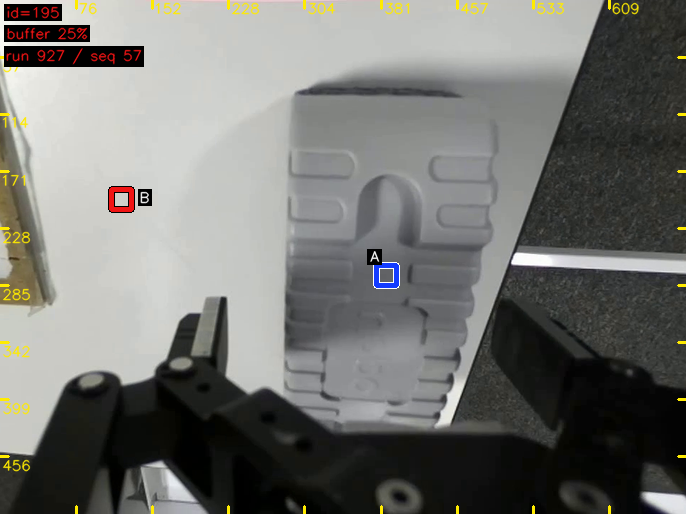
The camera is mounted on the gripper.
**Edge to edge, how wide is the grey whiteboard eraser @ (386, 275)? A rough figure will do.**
~52 millimeters.

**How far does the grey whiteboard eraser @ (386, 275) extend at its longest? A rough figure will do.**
~107 millimeters.

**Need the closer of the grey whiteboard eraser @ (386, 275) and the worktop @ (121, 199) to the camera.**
The grey whiteboard eraser.

